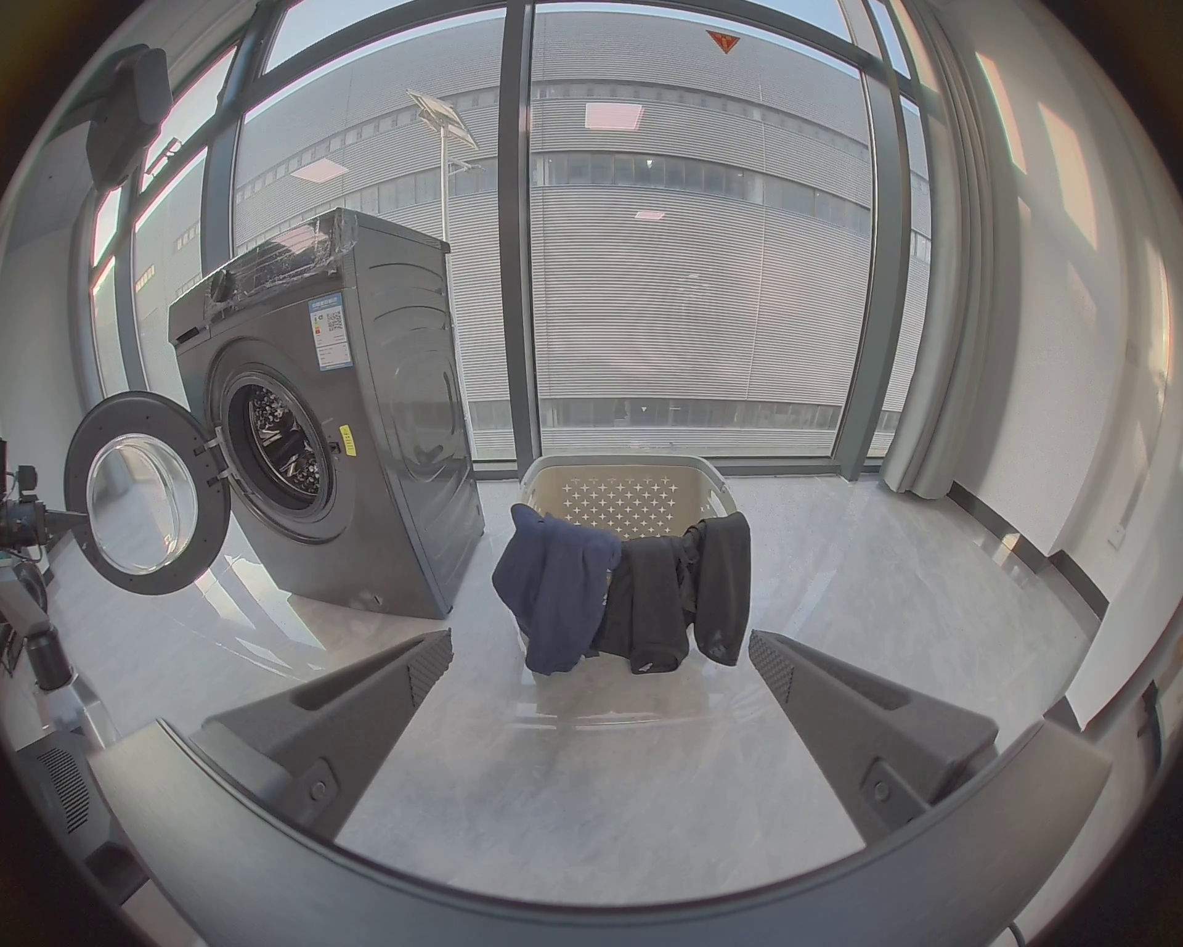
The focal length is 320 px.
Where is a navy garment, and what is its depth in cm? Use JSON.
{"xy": [554, 586], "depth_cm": 47.3}
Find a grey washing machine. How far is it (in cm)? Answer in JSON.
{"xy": [357, 408], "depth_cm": 42.9}
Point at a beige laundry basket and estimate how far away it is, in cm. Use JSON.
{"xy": [628, 495], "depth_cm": 73.0}
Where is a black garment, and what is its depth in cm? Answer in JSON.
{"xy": [679, 586], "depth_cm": 48.2}
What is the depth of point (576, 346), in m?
1.154
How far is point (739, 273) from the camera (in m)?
1.016
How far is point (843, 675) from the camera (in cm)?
6.1
